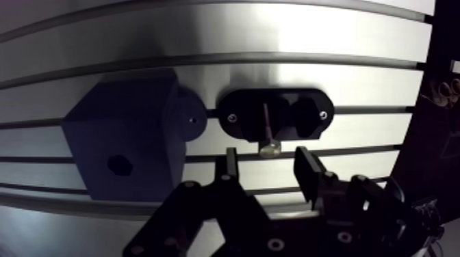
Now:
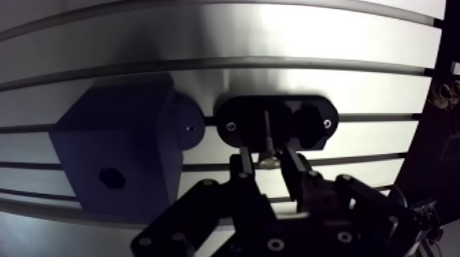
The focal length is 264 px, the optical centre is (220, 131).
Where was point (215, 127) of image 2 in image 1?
[217, 119]
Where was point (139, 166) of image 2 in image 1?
[145, 153]
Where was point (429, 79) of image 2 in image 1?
[421, 73]
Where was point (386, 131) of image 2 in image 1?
[380, 123]
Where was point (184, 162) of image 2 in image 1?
[187, 153]
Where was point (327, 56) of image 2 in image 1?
[321, 51]
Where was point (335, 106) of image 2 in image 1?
[331, 99]
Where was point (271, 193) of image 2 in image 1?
[270, 184]
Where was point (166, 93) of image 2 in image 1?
[170, 86]
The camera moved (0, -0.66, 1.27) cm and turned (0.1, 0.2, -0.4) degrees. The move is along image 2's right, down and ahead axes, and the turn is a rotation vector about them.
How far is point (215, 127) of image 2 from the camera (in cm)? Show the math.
Match in image 1: (217, 119)
Lens distortion: small
With the camera's turn undone = (217, 119) rotated by (-0.1, -0.2, 0.4) degrees = (216, 119)
Shift in y = 119 - 127 = -8 px, too small to triangulate
Depth by eye ≈ 22.3 cm
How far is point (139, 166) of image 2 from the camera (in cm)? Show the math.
Match in image 1: (145, 153)
Lens distortion: small
With the camera's turn undone = (145, 153) rotated by (-0.1, -0.2, 0.4) degrees = (144, 153)
Shift in y = 153 - 166 = -13 px
Pixels from centre = 153 - 131 = 22 px
Depth = (focal length × move down - pixels from centre × move ahead) / shift = (264 × (-0.66) - 22 × 1.27) / (-13) = (-174.24 - 27.94) / (-13) = -202.18 / (-13) = 15.6 cm
